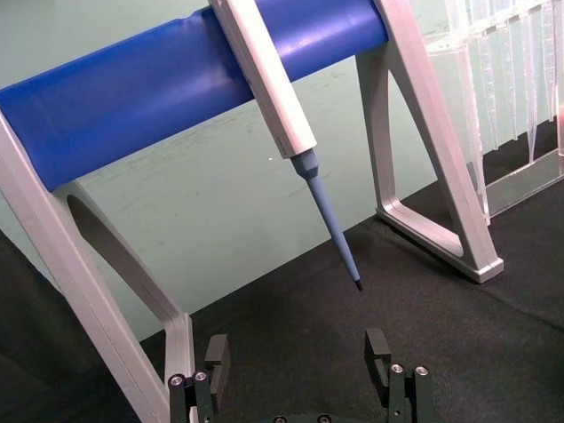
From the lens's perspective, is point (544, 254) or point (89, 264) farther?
point (544, 254)

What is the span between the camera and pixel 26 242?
1.930 ft

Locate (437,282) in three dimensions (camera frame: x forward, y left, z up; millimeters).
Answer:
(306, -136, -62)

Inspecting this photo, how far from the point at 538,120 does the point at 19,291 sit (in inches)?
30.75

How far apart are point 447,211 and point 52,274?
0.387m

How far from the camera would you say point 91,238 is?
0.294 meters

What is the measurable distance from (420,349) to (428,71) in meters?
0.202

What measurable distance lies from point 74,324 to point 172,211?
24.5cm

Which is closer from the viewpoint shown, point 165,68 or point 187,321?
point 165,68

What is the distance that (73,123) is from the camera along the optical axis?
0.221 m

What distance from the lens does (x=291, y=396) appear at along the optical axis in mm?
245

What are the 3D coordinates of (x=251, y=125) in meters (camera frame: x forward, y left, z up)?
(0.647, 0.056, 0.159)

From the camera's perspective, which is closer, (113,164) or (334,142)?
(113,164)

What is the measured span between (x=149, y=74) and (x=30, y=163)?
3.68 inches

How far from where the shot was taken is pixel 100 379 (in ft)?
1.177

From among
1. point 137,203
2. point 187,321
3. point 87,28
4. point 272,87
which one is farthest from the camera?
point 137,203

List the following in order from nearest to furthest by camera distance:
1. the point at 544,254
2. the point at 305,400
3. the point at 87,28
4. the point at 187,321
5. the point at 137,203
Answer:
the point at 305,400, the point at 544,254, the point at 187,321, the point at 87,28, the point at 137,203

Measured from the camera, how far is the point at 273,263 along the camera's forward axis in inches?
29.57

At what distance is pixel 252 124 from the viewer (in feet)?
2.124

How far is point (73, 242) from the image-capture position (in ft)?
0.722

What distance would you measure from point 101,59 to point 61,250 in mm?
123

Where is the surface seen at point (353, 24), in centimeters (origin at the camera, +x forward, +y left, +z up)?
(24.3, -5.0, 13.2)

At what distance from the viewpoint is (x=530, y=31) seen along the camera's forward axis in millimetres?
415
